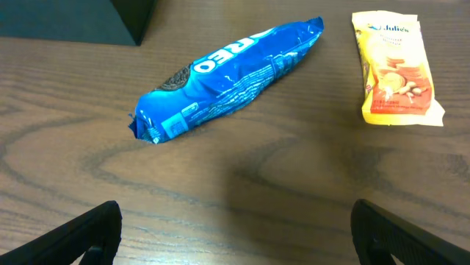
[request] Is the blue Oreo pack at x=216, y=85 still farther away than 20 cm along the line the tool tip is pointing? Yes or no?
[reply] No
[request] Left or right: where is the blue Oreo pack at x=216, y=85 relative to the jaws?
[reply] Left
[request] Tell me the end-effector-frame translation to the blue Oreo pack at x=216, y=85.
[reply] Left by 1.4 cm; up by 2.5 cm; forward by 11.9 cm
